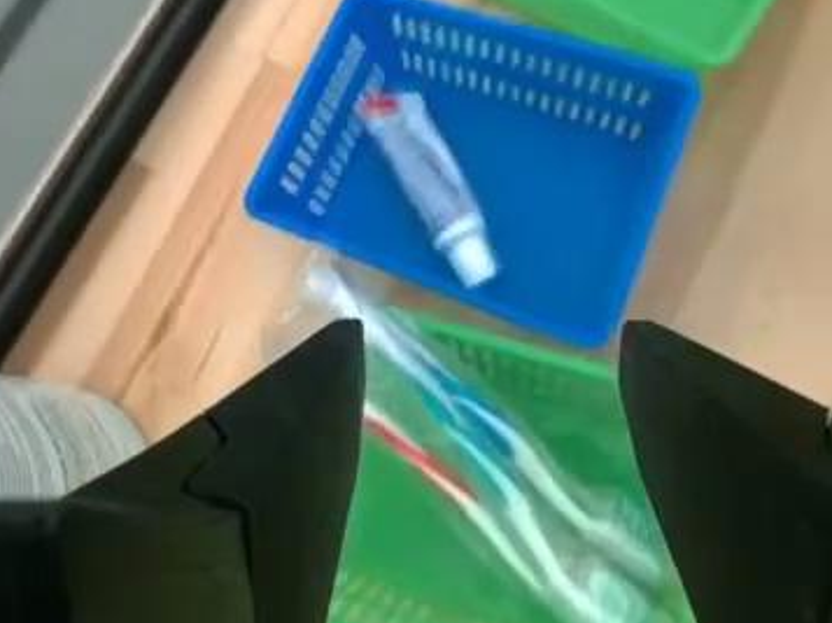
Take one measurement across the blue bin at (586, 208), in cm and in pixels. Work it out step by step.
True span ≈ 15.1 cm
Edge pixels: (299, 84), (657, 219)
Apparent span = √((657 − 299)² + (219 − 84)²) = 383 px
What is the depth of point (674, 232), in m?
0.327
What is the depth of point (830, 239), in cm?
31.5
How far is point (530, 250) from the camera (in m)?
0.332
